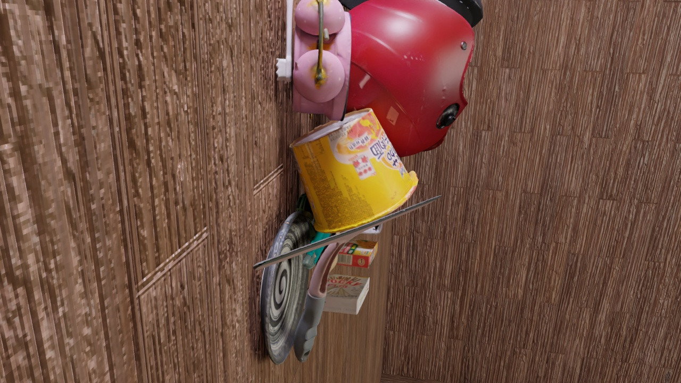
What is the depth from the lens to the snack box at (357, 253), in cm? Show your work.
Edges: (340, 250), (375, 255)
True size across the line of sight ≈ 7.3 cm
Apparent size = √((375 − 340)² + (255 − 250)²) = 35 px
Focal length ≈ 490 px
Depth = focal length × true size ÷ apparent size = 490 × 7.3 ÷ 35 = 102.2 cm
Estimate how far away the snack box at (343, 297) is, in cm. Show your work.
Edges: (326, 287), (368, 291)
True size across the line of sight ≈ 6.9 cm
Apparent size = √((368 − 326)² + (291 − 287)²) = 42 px
Depth = focal length × true size ÷ apparent size = 490 × 6.9 ÷ 42 = 80.5 cm
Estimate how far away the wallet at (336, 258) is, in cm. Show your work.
Edges: (322, 233), (333, 269)
True size across the line of sight ≈ 6.6 cm
Apparent size = √((333 − 322)² + (269 − 233)²) = 38 px
Depth = focal length × true size ÷ apparent size = 490 × 6.6 ÷ 38 = 85.1 cm
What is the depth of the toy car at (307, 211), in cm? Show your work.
Edges: (300, 195), (316, 240)
True size across the line of sight ≈ 6.5 cm
Apparent size = √((316 − 300)² + (240 − 195)²) = 48 px
Depth = focal length × true size ÷ apparent size = 490 × 6.5 ÷ 48 = 66.4 cm
